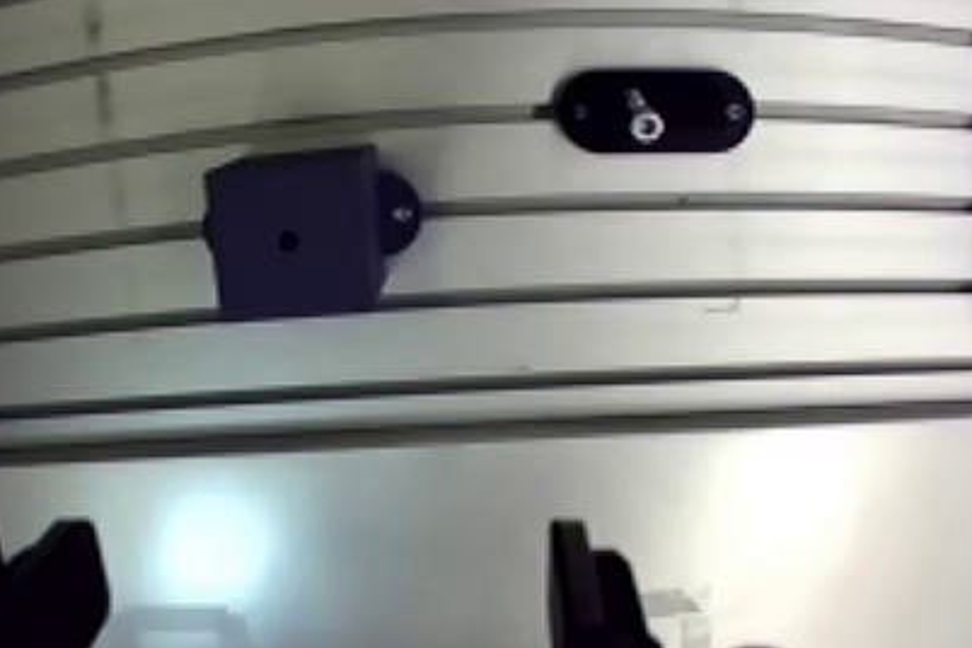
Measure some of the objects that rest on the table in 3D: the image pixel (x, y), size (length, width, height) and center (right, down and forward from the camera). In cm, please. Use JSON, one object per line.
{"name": "black oval plate", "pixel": [702, 110], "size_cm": [10.4, 4.4, 2.0], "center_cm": [8.8, -11.4, 47.3]}

